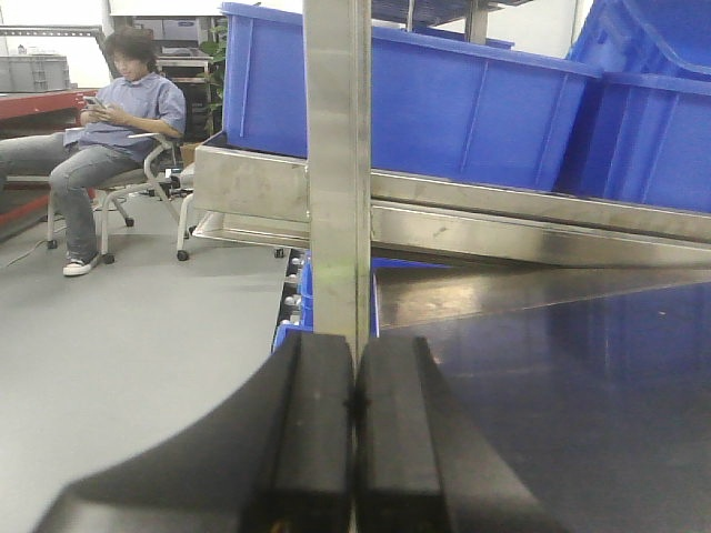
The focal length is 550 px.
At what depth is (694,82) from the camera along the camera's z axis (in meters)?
0.617

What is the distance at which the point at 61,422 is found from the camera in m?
1.622

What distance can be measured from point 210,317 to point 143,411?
2.030ft

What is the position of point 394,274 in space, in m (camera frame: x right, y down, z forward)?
(0.058, 0.036, 0.605)

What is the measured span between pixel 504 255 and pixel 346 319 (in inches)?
7.36

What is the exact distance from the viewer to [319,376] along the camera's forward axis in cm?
9.9

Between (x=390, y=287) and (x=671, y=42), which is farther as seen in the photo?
(x=671, y=42)

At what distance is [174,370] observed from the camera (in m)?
1.880

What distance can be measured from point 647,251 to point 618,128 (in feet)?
0.531

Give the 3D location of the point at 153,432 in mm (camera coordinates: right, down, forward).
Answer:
(-548, 554, 1603)

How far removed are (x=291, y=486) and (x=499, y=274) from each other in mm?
554

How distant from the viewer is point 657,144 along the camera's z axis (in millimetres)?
647

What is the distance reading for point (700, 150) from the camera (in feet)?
2.142

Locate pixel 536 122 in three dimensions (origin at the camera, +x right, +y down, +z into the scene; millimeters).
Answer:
(247, -153, 705)

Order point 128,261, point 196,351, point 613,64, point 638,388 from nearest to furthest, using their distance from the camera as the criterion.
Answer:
1. point 638,388
2. point 613,64
3. point 196,351
4. point 128,261

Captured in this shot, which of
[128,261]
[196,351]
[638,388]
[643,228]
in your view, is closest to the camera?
[638,388]

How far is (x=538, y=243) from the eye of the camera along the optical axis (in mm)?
600

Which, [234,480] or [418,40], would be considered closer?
[234,480]

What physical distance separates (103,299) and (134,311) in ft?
0.735

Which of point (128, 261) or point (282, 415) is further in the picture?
point (128, 261)

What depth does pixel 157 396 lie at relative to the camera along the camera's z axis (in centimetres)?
174.3

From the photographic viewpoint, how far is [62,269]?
2693mm

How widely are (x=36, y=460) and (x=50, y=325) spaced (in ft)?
2.523
